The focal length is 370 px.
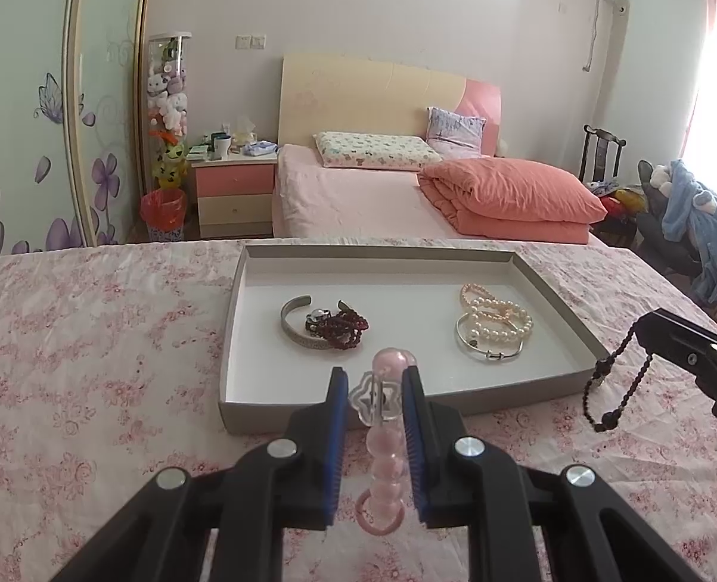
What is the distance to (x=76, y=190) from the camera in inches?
44.62

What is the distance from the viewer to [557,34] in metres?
1.98

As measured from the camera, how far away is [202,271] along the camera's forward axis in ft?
1.26

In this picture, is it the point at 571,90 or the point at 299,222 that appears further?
the point at 571,90

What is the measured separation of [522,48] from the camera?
2030 millimetres

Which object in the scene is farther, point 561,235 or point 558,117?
point 558,117

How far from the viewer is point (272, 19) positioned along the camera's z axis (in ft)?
5.42

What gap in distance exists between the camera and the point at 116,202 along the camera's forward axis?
1.57 meters

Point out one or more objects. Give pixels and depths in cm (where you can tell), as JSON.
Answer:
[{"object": "pink bead bracelet", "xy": [381, 452]}, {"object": "silver cuff", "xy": [297, 324], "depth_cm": 32.4}, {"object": "orange quilt", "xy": [508, 196], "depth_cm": 120.8}, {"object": "pink floral sheet", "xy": [67, 366], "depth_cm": 23.8}, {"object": "nightstand", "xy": [234, 187], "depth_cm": 184.3}, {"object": "grey tray", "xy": [258, 282], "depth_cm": 36.5}]

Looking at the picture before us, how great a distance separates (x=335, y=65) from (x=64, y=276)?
2.01 meters

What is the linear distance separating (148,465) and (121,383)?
3.21 inches

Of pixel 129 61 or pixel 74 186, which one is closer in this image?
pixel 74 186

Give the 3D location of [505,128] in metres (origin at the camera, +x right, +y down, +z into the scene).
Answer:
(1.085, -1.215, 2.390)

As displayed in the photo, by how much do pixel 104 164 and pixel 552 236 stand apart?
80.19 inches

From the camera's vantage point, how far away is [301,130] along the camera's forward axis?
200.9 centimetres

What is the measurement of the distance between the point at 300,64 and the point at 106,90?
1091 millimetres

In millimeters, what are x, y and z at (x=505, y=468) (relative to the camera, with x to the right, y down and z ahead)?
(31, 38, 68)

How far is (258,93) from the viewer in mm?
1897
